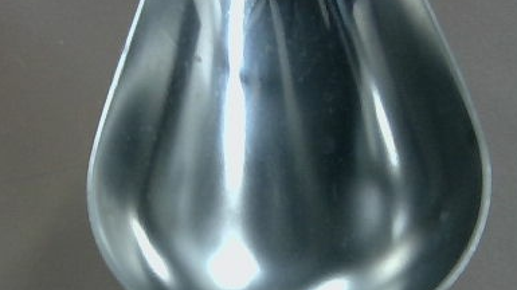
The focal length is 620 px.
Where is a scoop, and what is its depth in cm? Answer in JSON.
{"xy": [290, 163], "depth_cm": 16.3}
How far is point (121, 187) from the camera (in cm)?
15.0
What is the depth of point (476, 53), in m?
0.309
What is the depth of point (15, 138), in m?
0.304
